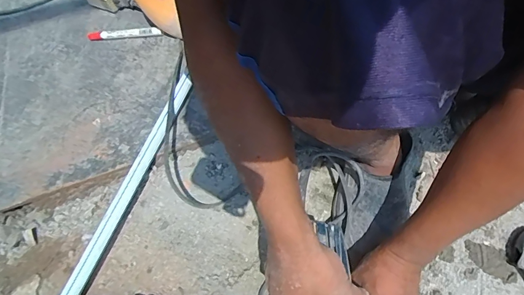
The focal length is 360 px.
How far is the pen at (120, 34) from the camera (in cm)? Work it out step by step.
Edge pixels: (87, 37), (161, 31)
Actual span across the view ≈ 14.2 cm
Span in the image = √((161 - 87)² + (37 - 31)²) = 74 px
Depth = focal length × actual span / span in the image = 360 × 14.2 / 74 = 69.1 cm
